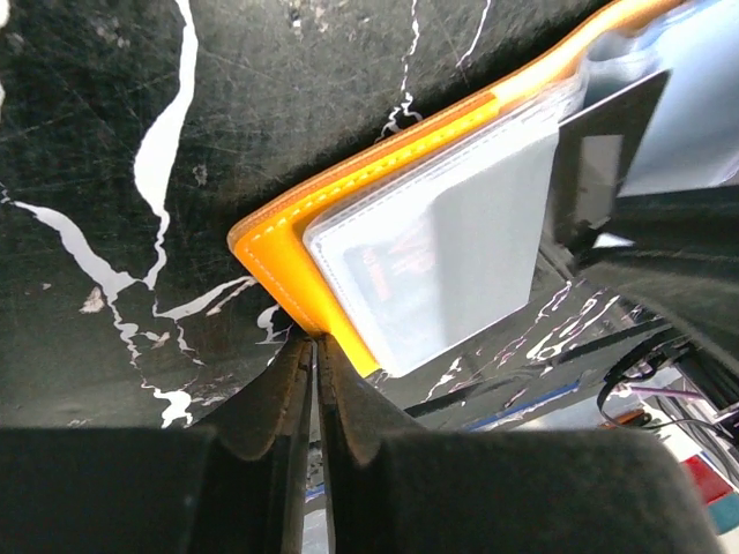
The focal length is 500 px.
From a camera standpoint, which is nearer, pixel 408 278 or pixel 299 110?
pixel 299 110

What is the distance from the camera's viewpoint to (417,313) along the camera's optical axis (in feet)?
0.463

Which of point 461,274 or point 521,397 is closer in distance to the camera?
point 461,274

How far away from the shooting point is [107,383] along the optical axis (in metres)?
0.119

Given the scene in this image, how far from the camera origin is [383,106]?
92mm

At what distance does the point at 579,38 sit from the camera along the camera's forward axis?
0.098m

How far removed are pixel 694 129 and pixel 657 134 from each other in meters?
0.014

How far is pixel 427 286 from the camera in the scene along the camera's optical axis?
0.132 m

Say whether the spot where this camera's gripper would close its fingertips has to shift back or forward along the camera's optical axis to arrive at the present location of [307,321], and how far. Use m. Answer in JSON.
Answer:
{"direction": "back", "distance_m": 0.022}

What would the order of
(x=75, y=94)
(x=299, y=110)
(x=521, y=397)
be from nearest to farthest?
(x=75, y=94)
(x=299, y=110)
(x=521, y=397)

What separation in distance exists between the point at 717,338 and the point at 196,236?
148 mm

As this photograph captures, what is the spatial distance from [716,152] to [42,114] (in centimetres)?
16.4

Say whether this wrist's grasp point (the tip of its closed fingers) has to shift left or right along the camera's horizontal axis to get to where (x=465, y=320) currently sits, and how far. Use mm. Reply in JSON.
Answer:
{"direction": "right", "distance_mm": 47}

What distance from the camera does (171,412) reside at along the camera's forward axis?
0.146m

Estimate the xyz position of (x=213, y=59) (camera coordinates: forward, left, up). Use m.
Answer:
(0.070, 0.022, 0.031)

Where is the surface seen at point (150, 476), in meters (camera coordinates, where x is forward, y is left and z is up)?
(0.031, 0.014, -0.013)

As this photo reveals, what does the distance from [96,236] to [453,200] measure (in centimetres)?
7.0

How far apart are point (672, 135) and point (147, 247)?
0.126 m

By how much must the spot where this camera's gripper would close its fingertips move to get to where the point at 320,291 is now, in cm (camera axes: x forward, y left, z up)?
(-3.1, -0.6, 1.6)

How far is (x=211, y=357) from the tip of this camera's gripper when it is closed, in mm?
30

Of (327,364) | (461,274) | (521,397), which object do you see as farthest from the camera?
(521,397)

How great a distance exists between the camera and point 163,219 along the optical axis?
8.8 cm

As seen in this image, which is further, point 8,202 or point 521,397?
point 521,397

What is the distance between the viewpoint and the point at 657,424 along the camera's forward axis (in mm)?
733

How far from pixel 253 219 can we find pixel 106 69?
38 mm

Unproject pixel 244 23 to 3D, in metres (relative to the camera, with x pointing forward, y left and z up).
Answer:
(0.068, 0.017, 0.035)

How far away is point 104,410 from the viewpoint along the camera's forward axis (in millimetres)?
127
